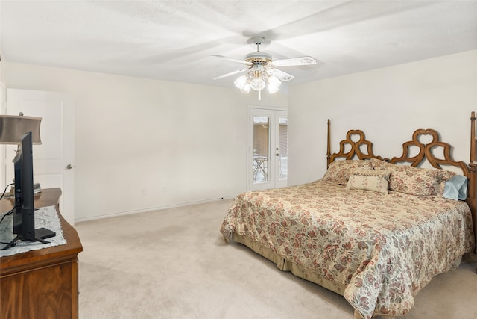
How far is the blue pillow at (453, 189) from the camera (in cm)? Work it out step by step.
Edge pixels: (455, 174), (455, 200)
True size ≈ 28.8 cm
Size in the image = 200 - 174 = 26 px
Focal length ≈ 270 px
Depth = focal length * true size / size in the image = 270 * 28.8 / 26 = 299.1 cm
